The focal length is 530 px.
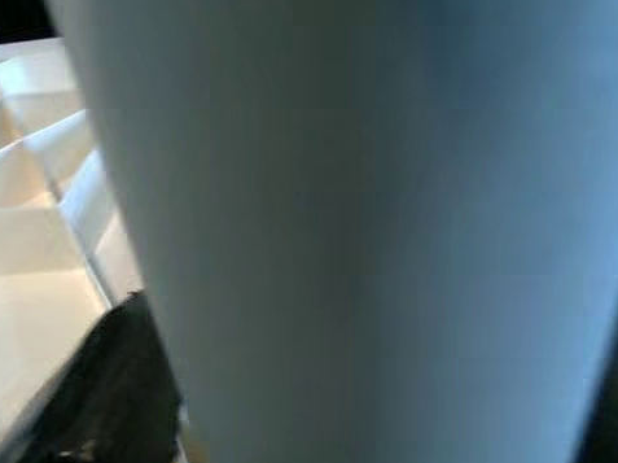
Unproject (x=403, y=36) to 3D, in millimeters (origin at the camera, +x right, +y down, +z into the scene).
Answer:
(8, -16, 43)

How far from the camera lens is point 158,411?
0.070m

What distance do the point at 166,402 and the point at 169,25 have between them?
5.0 centimetres

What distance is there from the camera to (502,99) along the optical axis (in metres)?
0.047

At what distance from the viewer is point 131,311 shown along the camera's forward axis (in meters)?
0.075

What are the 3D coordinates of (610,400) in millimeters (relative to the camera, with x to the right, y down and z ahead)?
(37, 21, 64)

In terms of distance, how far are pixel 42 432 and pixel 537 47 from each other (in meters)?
0.066

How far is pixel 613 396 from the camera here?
6.4 centimetres

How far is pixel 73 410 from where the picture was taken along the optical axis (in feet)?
0.204

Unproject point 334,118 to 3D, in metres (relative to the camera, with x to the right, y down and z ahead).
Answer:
(0.002, -0.010, 0.045)

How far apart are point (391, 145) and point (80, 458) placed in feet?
0.163

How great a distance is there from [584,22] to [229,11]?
0.104 ft

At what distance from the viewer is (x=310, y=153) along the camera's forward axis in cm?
4.7

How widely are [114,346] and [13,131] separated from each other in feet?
0.974

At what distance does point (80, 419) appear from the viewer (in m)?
0.062

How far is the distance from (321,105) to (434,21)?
0.011 metres

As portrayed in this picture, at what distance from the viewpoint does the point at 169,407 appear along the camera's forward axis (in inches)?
2.84

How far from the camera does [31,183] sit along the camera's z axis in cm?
25.4
